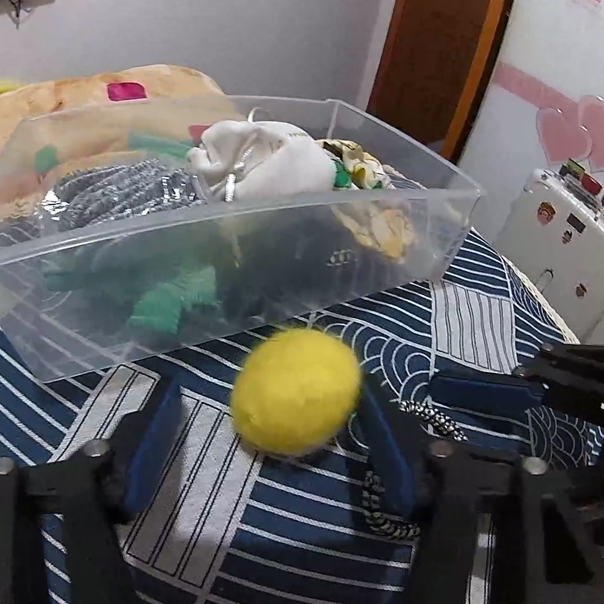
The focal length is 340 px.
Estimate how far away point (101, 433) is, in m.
0.115
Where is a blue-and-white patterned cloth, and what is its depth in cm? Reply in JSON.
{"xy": [248, 555], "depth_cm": 9.4}
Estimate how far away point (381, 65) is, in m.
1.743
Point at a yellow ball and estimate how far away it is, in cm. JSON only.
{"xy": [295, 390], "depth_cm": 10.1}
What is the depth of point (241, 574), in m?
0.088
